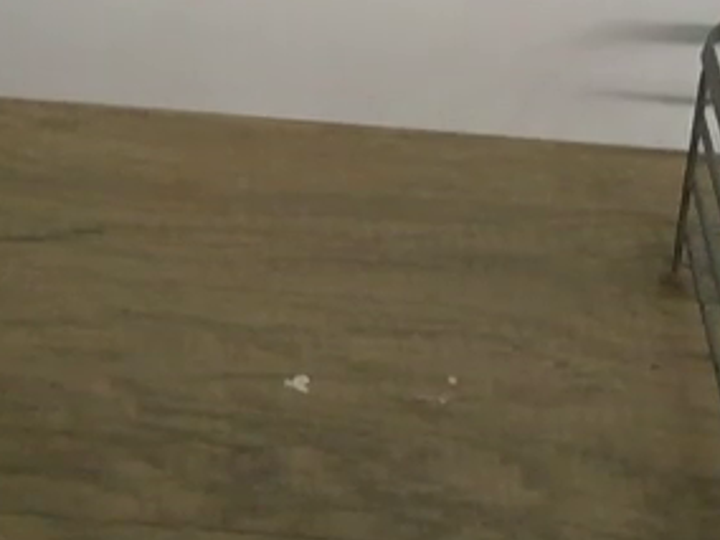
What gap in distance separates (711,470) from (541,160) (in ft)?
0.578

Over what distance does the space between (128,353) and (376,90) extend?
0.186 meters

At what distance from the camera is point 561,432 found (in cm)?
41.0

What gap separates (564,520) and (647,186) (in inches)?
7.61

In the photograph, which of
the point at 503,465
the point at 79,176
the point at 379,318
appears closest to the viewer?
the point at 503,465

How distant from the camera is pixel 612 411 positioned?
418mm

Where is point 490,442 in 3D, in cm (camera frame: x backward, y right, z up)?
(-40.3, 5.0, -6.7)

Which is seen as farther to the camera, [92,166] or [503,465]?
[92,166]

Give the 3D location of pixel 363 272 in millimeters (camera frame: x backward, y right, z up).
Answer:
(-456, 1, -1)

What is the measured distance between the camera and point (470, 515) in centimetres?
38.3

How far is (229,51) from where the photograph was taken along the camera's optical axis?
48.7 centimetres

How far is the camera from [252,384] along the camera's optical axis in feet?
1.351

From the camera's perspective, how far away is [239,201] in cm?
47.9

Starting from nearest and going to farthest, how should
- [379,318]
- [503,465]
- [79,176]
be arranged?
1. [503,465]
2. [379,318]
3. [79,176]

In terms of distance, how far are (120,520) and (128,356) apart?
74mm

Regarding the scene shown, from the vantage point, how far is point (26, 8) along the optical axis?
47.0 centimetres

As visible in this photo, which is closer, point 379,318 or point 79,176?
point 379,318

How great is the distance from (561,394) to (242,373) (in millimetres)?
132

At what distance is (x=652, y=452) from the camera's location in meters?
0.407

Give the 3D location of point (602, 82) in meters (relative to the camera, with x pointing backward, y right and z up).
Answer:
(-0.494, 0.119, 0.093)

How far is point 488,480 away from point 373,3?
0.221 m

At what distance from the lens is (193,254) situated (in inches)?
17.91
